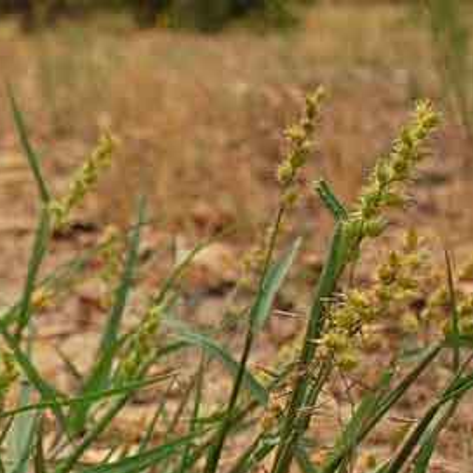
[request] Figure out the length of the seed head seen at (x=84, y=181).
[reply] 5 cm
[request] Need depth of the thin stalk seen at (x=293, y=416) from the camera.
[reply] 78 cm
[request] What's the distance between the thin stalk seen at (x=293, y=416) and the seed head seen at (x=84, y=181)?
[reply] 21 cm
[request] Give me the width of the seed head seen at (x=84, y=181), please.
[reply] 1 cm
